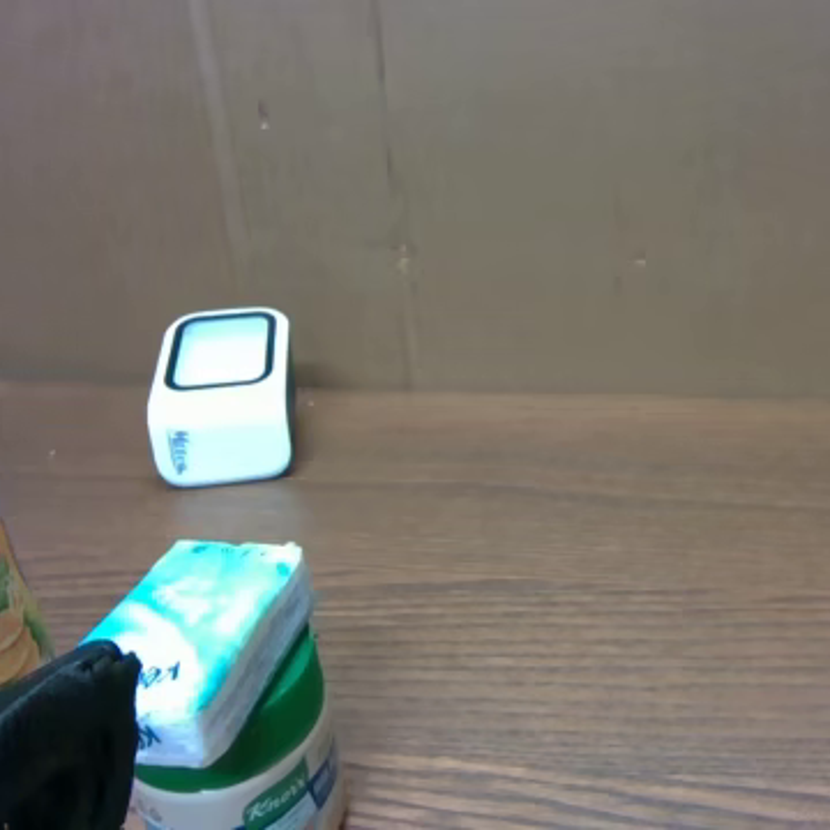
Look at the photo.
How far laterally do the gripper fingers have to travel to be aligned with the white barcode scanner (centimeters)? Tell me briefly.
It's 20.5 centimeters to the left.
